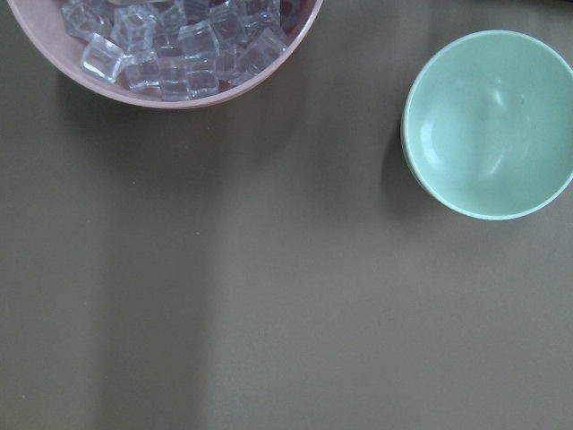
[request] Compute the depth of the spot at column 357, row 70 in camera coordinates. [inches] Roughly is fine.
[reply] 14 in
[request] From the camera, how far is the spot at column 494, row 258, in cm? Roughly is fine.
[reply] 36 cm
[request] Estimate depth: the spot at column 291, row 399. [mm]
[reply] 354 mm
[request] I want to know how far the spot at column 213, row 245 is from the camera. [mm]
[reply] 347 mm
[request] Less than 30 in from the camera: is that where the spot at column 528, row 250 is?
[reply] yes
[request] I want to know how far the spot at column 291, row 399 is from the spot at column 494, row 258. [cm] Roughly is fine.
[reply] 21 cm
